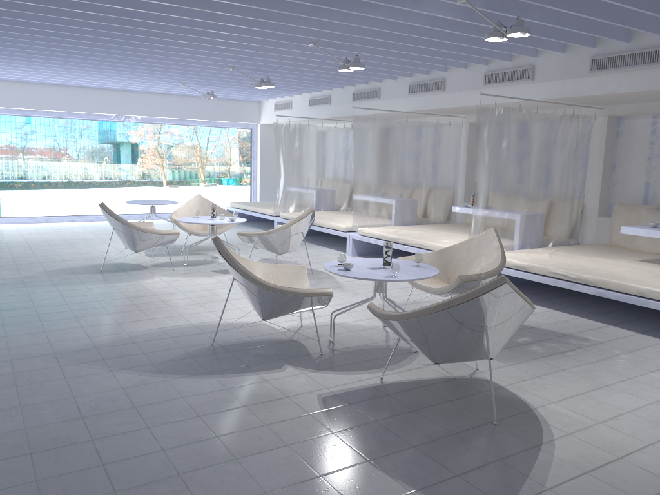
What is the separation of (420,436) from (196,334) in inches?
80.1

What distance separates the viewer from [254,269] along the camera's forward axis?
14.1 ft

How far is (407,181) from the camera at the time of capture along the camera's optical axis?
320 inches

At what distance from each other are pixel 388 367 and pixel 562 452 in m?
1.24

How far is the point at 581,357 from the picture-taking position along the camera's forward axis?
3.91 m

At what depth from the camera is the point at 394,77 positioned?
828 centimetres

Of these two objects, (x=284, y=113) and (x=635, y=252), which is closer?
(x=635, y=252)

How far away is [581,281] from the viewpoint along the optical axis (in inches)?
190

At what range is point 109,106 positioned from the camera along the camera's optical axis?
34.6 ft

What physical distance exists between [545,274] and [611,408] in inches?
85.4

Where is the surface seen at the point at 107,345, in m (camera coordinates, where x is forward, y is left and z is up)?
(3.89, 1.51, -0.66)

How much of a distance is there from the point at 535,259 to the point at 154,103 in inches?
323

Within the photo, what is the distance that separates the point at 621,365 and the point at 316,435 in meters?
2.26

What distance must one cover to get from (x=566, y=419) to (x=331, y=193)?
7475 mm

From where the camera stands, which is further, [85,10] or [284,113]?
[284,113]

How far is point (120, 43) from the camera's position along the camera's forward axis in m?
6.26

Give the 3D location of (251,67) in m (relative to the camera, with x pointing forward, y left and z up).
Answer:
(7.83, 1.08, 2.47)

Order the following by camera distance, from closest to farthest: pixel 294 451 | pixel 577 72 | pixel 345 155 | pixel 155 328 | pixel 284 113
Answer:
pixel 294 451, pixel 155 328, pixel 577 72, pixel 345 155, pixel 284 113

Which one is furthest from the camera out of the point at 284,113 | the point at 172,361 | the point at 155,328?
the point at 284,113

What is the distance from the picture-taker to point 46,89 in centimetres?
997

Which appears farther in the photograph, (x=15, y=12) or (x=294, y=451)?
(x=15, y=12)

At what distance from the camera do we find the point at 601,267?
5147 millimetres

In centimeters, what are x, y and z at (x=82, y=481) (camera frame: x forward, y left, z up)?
(227, 98, -93)
